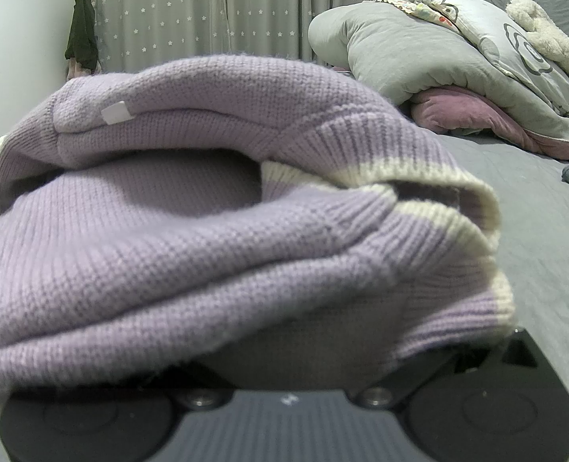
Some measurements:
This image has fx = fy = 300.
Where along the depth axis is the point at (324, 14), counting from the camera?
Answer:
33.7 inches
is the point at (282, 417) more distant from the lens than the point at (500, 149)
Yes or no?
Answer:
no
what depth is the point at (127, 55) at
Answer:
72.6 inches
